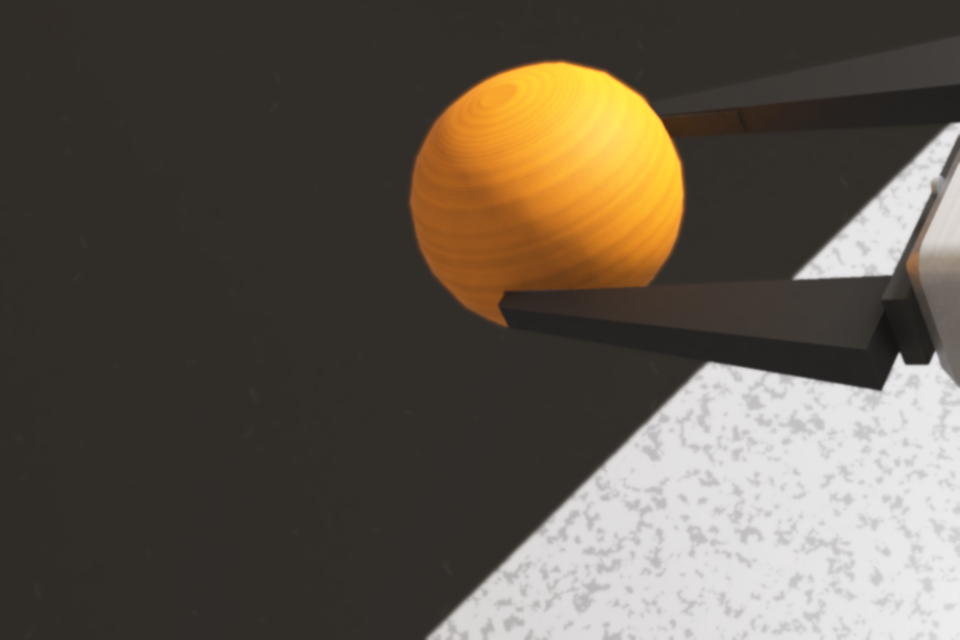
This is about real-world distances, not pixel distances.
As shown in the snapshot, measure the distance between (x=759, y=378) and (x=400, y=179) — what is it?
1.251 metres

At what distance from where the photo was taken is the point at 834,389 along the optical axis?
871 mm

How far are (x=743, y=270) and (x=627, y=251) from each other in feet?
5.005

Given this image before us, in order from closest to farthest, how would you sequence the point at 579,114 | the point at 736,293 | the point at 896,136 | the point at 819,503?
the point at 736,293, the point at 579,114, the point at 819,503, the point at 896,136

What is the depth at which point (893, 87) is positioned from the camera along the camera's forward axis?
47.1cm

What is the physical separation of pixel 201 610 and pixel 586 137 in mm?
1477

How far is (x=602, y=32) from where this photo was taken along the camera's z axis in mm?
2160

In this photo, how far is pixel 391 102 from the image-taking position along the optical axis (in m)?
2.156

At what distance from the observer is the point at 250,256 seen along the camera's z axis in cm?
208.0

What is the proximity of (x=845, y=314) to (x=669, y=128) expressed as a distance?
11.2 cm

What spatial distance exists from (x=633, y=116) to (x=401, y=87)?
5.594 feet

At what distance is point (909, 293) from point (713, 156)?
1.668 metres

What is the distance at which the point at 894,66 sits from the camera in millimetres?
478

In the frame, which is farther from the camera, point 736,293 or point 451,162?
point 451,162

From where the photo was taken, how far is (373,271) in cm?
204.7

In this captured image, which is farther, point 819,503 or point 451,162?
point 819,503

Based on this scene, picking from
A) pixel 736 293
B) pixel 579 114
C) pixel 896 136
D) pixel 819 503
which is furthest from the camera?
pixel 896 136

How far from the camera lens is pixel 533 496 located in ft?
6.192

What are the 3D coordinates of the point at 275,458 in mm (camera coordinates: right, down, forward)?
(-200, 135, 1952)

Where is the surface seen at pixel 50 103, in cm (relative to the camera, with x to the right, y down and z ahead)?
(-48.0, -24.2, 223.0)

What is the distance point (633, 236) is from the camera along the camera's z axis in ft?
1.544

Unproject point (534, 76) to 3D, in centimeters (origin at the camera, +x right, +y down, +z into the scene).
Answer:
(1.3, -5.9, 48.2)

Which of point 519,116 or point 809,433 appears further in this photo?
point 809,433
